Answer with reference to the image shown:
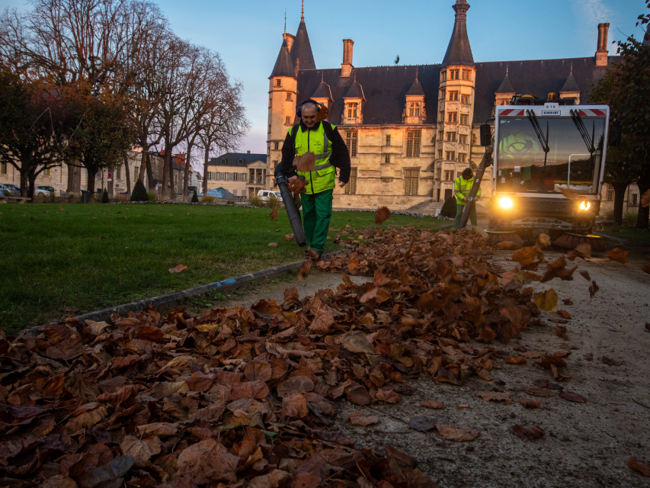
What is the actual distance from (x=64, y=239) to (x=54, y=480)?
6772 millimetres

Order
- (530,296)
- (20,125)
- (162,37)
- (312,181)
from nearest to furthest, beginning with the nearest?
(530,296)
(312,181)
(20,125)
(162,37)

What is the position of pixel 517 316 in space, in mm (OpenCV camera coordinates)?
(1548, 587, 4103)

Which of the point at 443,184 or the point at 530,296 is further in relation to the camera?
the point at 443,184

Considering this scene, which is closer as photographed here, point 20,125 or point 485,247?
point 485,247

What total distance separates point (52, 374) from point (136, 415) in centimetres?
73

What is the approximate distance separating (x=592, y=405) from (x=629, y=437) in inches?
15.2

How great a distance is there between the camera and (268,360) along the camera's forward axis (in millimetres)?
2985

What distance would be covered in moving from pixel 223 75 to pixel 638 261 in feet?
121

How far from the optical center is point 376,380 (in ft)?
9.80

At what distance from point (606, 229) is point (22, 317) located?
28.0 meters

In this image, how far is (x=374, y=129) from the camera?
2329 inches

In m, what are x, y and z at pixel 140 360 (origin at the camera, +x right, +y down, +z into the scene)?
(-1.07, 0.67, 2.89)

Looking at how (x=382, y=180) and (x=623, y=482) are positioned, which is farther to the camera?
(x=382, y=180)

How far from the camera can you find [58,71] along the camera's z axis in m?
35.5

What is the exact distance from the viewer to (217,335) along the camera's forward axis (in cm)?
345

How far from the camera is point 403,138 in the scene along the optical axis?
58.4m

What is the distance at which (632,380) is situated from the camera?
3.28m

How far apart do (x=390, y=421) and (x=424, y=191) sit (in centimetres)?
5586

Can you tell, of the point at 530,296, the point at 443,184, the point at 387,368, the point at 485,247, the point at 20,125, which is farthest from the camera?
the point at 443,184

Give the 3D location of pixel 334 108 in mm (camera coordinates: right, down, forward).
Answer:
(1088, -16202, 60359)

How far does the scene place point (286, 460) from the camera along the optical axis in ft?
6.51

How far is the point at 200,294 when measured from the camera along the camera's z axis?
16.0 feet
